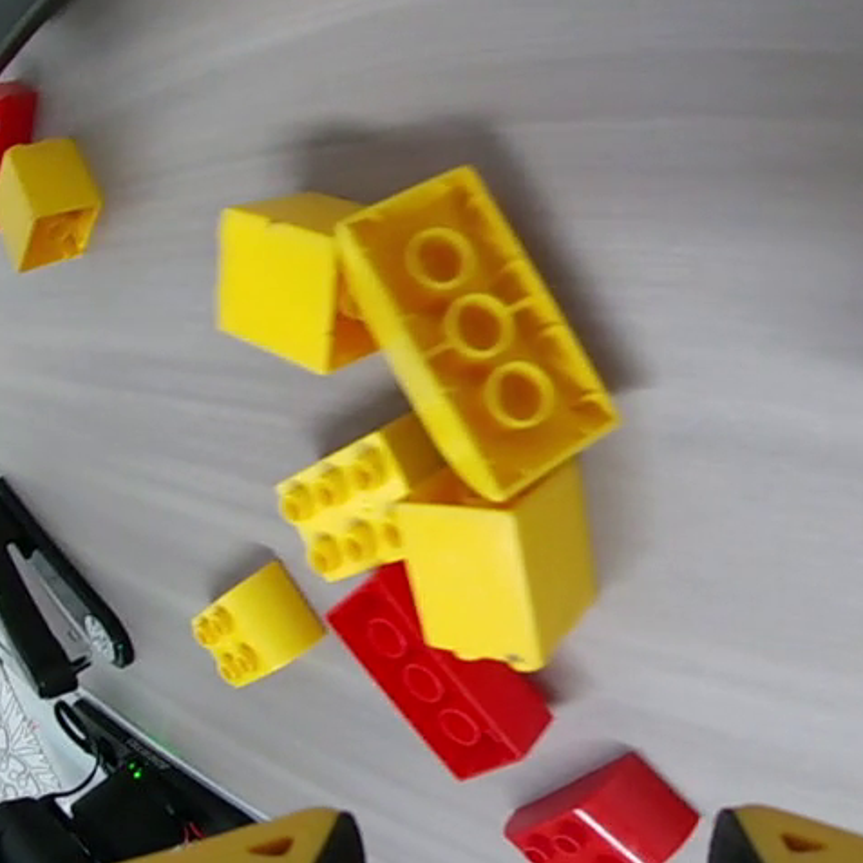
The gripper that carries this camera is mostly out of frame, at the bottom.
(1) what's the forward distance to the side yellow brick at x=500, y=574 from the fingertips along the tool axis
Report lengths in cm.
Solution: around 7.5 cm
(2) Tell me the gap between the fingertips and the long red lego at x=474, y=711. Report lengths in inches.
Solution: around 4.5 in
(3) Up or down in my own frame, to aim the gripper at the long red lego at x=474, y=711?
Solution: down
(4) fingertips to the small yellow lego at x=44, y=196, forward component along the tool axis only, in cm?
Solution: around 17.6 cm
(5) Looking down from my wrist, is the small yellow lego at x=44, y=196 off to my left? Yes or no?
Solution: yes
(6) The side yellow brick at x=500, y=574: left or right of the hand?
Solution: left
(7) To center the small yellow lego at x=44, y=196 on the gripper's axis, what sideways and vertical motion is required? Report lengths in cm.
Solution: left by 18.3 cm, up by 7.5 cm
